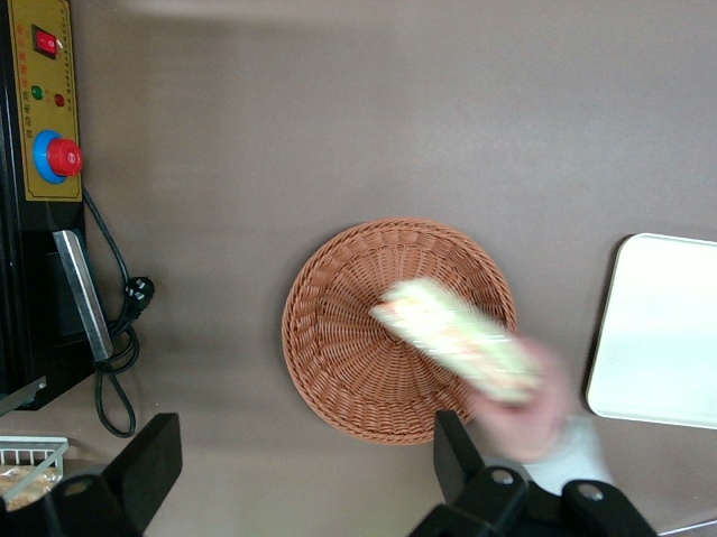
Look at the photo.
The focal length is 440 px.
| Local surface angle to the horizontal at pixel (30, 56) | 86 deg |
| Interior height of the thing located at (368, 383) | 5 centimeters |
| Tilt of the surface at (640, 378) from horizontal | 0 deg |
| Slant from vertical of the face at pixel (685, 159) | 90 deg |
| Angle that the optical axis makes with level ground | 82 deg |
